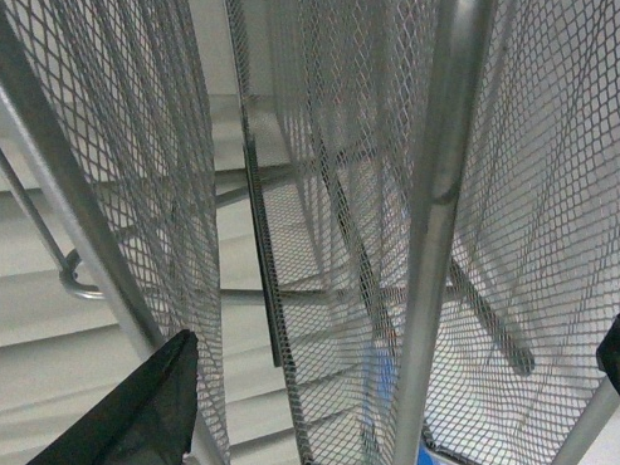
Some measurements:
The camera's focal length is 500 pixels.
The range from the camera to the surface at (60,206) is 8.2 cm.
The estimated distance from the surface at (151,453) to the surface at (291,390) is 17.5 cm.
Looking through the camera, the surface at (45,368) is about 56.6 cm away.
